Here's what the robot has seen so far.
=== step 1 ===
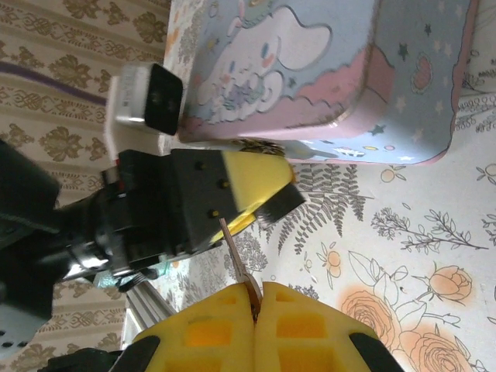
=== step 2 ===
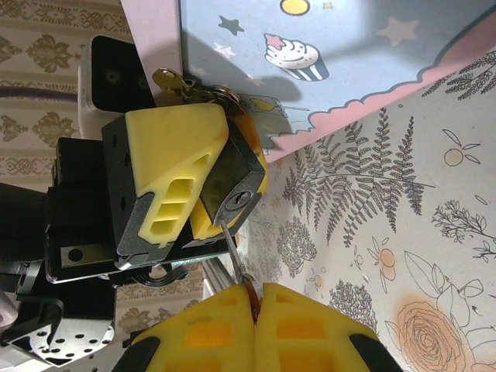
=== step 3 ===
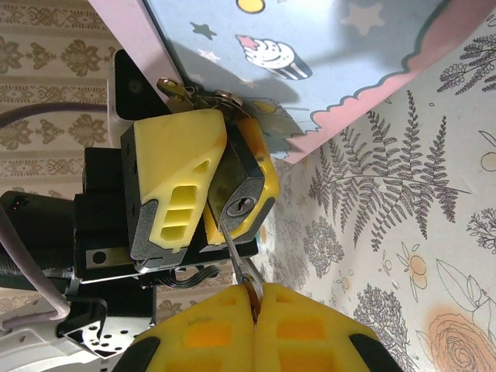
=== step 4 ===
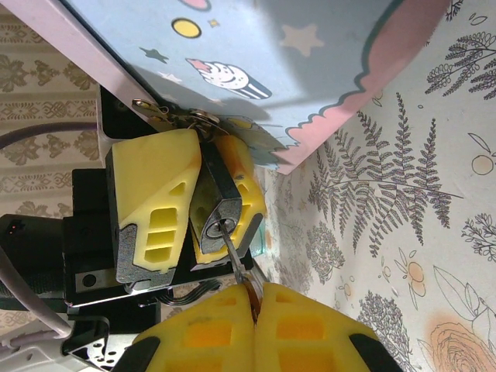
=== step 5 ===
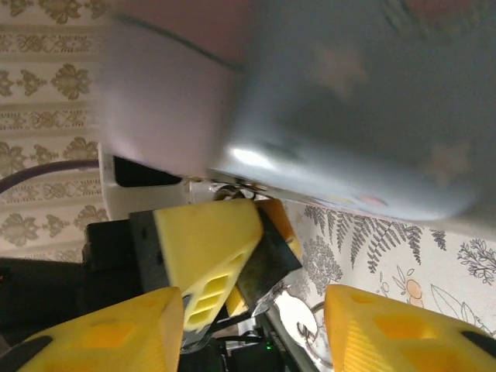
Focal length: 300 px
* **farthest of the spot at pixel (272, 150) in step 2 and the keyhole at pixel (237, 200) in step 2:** the spot at pixel (272, 150) in step 2
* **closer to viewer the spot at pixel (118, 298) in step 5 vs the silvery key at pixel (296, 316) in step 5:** the spot at pixel (118, 298) in step 5
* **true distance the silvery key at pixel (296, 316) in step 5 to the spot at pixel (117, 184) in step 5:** 26.5 cm
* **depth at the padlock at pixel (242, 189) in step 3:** 10.1 cm
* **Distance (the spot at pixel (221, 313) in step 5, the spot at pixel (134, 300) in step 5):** 7.0 cm
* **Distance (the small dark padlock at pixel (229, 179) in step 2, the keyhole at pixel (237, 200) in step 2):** 1.0 cm
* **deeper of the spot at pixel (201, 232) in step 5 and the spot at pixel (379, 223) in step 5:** the spot at pixel (379, 223) in step 5
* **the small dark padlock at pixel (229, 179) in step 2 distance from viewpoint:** 10.7 cm
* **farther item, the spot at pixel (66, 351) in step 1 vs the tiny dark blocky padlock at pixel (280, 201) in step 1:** the spot at pixel (66, 351) in step 1
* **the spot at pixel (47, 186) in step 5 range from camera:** 60.2 cm
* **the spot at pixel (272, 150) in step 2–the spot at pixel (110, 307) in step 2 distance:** 18.2 cm
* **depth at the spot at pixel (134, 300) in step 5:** 8.0 cm
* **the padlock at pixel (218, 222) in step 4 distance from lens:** 10.4 cm
